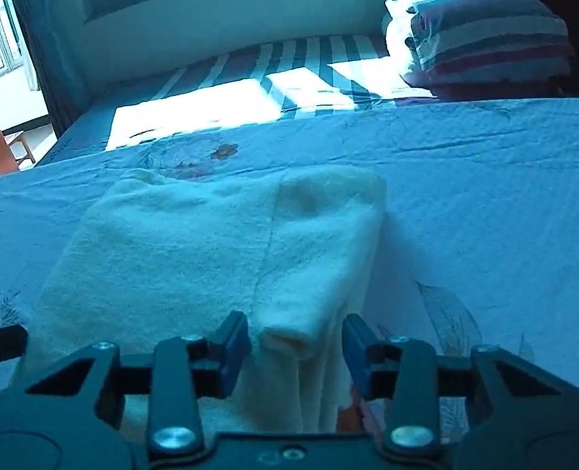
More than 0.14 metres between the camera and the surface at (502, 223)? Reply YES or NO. YES
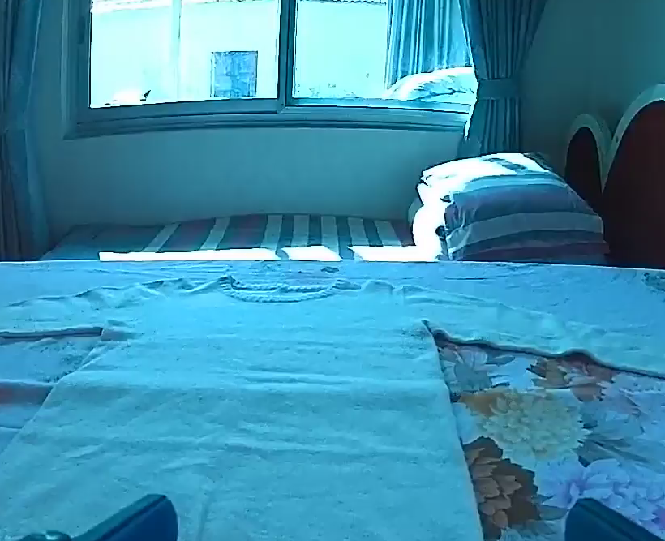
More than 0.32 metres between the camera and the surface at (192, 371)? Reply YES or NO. YES
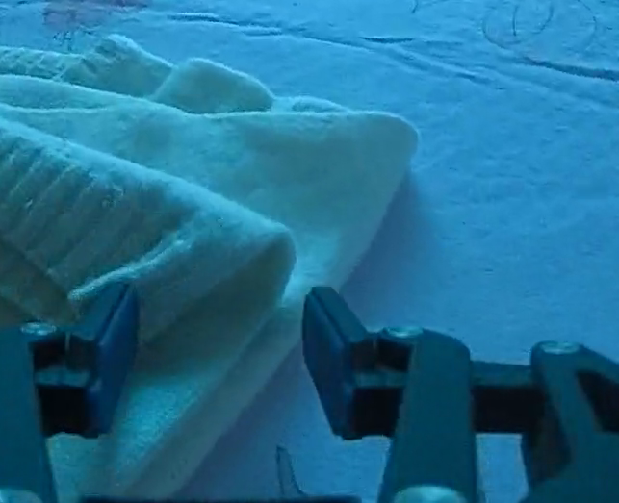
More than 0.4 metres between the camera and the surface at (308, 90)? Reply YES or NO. NO
